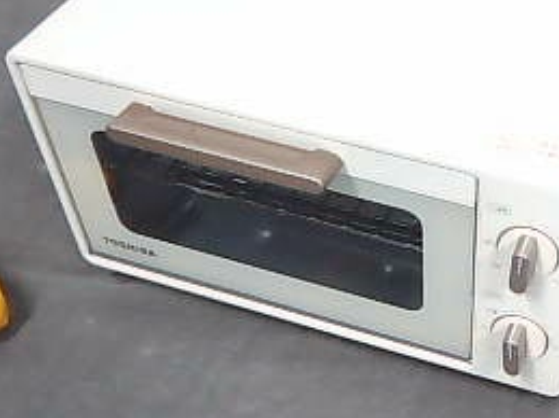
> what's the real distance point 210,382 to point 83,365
9.1 centimetres.
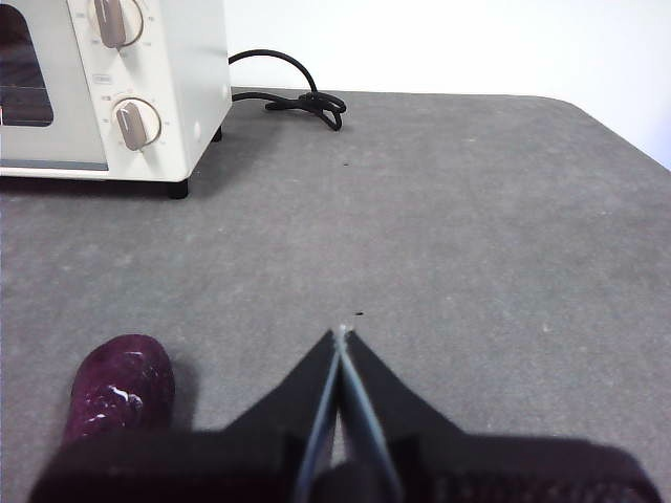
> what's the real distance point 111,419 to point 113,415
0.2 centimetres.
